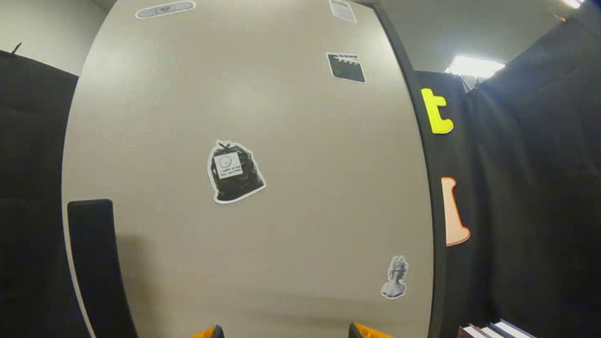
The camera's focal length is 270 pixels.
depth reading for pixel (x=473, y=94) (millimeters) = 1256
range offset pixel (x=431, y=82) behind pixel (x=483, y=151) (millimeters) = 253
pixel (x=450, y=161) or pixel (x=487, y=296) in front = pixel (x=487, y=296)
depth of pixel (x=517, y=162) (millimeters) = 876
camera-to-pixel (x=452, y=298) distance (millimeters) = 847
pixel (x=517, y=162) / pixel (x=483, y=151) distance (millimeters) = 246
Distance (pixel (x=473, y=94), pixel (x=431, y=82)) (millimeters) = 256
